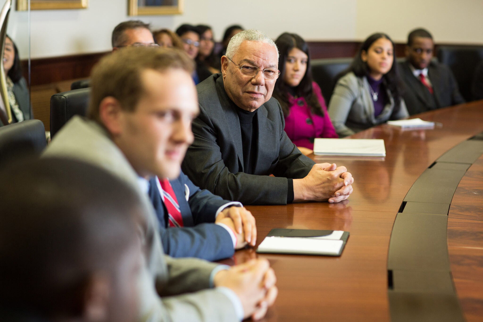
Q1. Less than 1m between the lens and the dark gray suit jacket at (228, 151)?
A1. no

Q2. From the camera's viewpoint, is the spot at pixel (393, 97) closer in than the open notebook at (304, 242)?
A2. no

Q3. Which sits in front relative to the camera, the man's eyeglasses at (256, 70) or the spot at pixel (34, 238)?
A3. spot at pixel (34, 238)

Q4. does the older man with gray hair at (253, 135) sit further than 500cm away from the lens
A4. no

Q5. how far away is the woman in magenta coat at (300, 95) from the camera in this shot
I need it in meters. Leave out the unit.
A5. 3.212

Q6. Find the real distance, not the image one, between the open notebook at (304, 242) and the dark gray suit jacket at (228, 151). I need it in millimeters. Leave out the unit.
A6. 536

